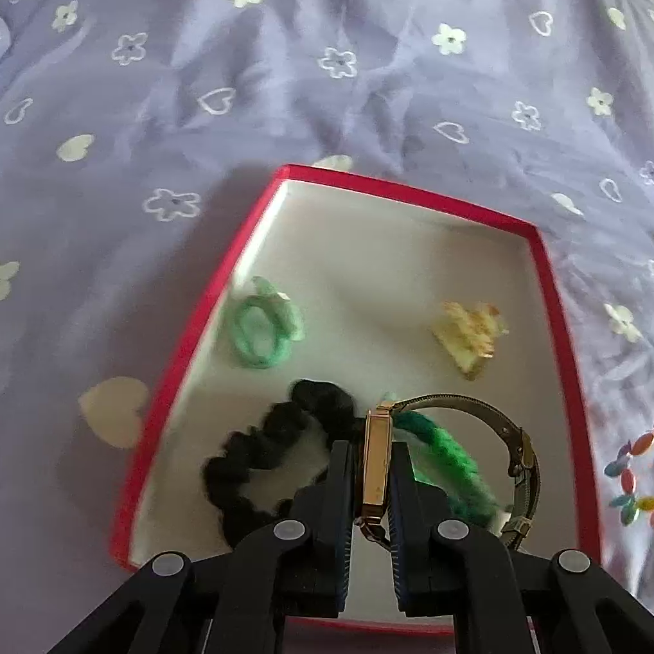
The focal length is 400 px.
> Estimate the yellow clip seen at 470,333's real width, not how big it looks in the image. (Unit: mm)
40mm
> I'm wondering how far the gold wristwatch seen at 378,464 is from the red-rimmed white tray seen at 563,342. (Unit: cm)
17.5cm
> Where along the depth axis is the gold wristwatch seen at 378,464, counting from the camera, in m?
0.110m
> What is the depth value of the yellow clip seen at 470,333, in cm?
21.8cm
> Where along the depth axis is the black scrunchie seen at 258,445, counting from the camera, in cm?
16.3cm
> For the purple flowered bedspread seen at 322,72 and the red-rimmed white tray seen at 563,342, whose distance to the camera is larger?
the purple flowered bedspread
